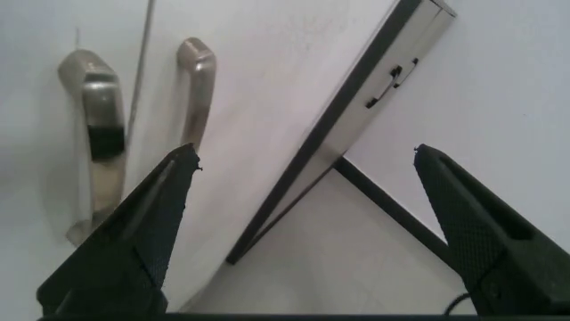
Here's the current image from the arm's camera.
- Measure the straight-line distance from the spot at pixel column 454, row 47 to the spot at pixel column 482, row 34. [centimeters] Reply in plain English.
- Between the spot at pixel column 454, row 47 and the spot at pixel column 482, row 34, the distance is 6.8 centimeters.
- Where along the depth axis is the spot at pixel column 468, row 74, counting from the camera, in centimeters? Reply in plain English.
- The spot at pixel column 468, row 74 lies at roughly 82.1 centimeters from the camera.
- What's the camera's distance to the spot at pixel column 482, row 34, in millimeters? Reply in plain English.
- The range from the camera to the spot at pixel column 482, row 34 is 761 millimeters.
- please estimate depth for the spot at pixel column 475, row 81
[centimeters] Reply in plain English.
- The spot at pixel column 475, row 81 is at a depth of 82.0 centimeters.
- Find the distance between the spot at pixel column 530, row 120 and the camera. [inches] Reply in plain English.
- The distance between the lens and the spot at pixel column 530, row 120 is 31.3 inches.
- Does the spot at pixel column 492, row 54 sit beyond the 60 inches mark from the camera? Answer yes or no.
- No.
